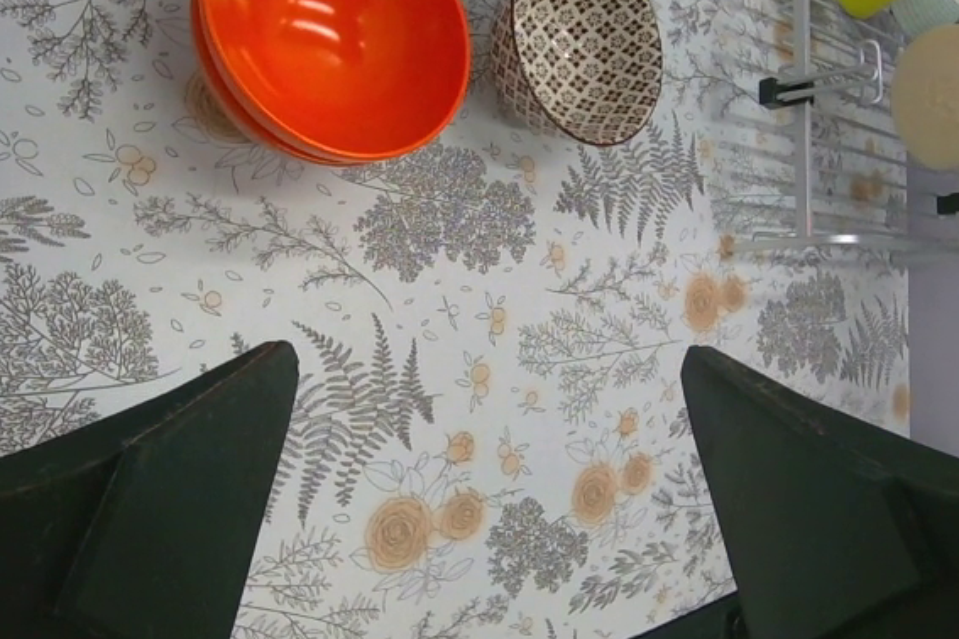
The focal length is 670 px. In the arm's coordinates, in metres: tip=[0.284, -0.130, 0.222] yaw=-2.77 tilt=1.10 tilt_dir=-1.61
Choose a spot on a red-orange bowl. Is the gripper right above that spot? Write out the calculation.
Red-orange bowl: at (246, 124)
Going straight down, the gripper lands at: (226, 343)
Offset right in the picture ≈ -0.013 m, after correcting for the viewing angle (in raw pixels, the point is right of the landing spot)
Offset up in the picture ≈ 0.087 m
Picture right, in the arm's axes = (cos(yaw), sin(yaw)) = (cos(-2.77), sin(-2.77)) = (-0.932, -0.363)
Picture up, in the arm's axes = (-sin(yaw), cos(yaw)) = (0.363, -0.932)
Move = offset right · picture right + offset up · picture up = -0.013 · (-0.932, -0.363) + 0.087 · (0.363, -0.932) = (0.044, -0.076) m
Goal = tip + move = (0.284, -0.130) + (0.044, -0.076) = (0.328, -0.206) m
Distance to move = √(0.044² + (-0.076)²) = 0.088 m
Lined up (within 0.02 m)? 0.088 ≥ 0.02, so no
